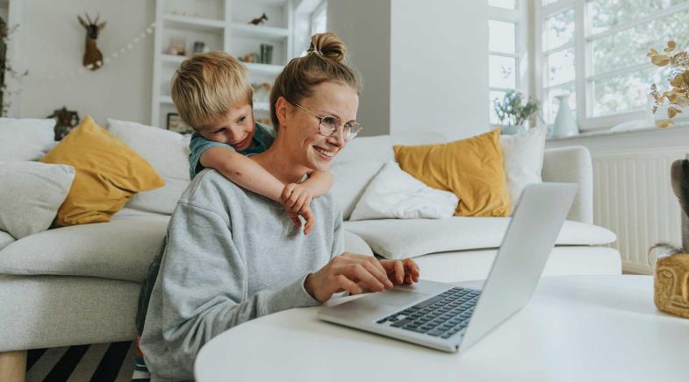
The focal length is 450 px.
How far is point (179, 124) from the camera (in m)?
4.64
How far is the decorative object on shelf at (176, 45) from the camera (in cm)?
473.0
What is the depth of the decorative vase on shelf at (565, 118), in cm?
350.4
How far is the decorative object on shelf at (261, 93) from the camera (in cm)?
488.7
